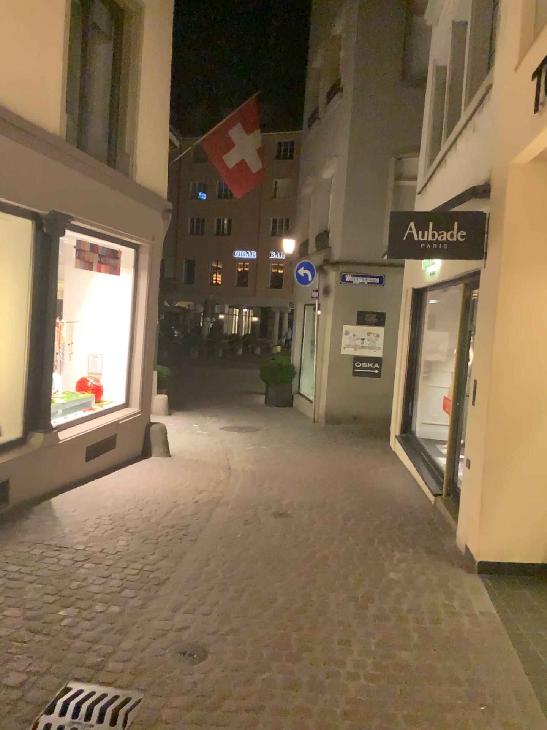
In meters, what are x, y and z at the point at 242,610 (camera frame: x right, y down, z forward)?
(-0.17, 1.46, 3.50)

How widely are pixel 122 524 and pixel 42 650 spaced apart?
74.9 inches

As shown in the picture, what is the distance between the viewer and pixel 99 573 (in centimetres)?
388

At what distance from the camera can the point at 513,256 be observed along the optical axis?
4.12 metres

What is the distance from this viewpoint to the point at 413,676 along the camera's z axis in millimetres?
2906

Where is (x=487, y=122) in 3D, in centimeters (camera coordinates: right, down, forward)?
(149, -163, 421)

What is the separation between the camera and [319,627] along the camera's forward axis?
3.35 metres

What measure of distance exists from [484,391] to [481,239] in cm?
116

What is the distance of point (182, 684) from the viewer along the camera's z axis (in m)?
2.75

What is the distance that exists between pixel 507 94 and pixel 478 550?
10.2 ft

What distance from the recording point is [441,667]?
2.99m

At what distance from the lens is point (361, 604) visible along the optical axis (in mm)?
3668

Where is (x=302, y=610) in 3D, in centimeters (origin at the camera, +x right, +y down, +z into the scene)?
(17, 148, 355)

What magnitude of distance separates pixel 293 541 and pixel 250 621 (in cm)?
139

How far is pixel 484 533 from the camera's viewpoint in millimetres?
4344

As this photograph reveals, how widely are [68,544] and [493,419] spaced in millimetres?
3134

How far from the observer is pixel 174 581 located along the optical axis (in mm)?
3848
